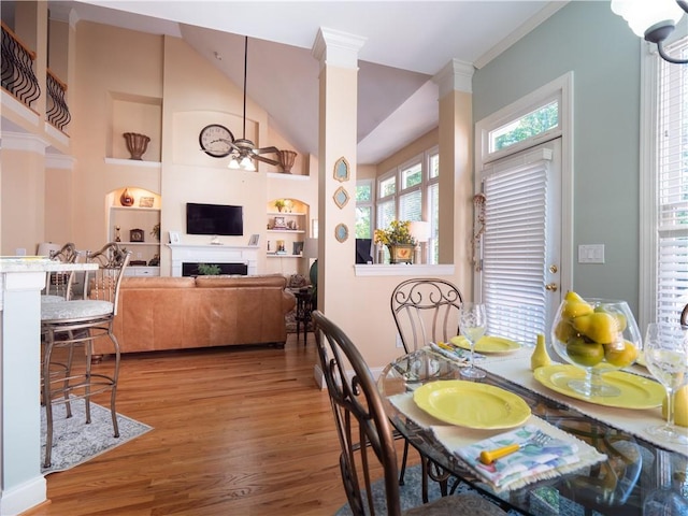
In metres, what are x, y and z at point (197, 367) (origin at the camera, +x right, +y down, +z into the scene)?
(-1.45, 1.08, 3.33)

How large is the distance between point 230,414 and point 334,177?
201 cm

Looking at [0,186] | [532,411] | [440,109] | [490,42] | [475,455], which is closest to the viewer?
[475,455]

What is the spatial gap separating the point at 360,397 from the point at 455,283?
153cm

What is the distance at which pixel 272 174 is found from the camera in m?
7.76

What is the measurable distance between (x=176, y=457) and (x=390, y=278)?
2.02m

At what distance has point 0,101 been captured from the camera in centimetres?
402

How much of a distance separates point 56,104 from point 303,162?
4.72 metres

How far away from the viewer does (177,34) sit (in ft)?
23.2

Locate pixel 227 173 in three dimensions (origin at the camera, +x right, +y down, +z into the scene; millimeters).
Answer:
(-2551, -1846, 7359)

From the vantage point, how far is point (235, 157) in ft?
16.4

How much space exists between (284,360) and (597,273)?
2.85 metres

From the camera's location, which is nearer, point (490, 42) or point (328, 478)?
point (328, 478)

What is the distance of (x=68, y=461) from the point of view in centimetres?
179

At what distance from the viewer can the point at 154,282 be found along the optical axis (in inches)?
138

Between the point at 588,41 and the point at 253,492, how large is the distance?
10.9ft

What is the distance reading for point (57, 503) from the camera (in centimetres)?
150

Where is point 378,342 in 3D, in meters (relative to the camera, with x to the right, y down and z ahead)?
(0.32, 0.76, 3.04)

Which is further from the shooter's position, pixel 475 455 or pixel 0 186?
pixel 0 186

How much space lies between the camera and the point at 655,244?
1.87 meters

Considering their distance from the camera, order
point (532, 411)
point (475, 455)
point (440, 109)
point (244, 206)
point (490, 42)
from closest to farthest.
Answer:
point (475, 455)
point (532, 411)
point (490, 42)
point (440, 109)
point (244, 206)

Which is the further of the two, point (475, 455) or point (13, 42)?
point (13, 42)

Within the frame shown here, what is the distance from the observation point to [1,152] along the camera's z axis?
4.67 metres
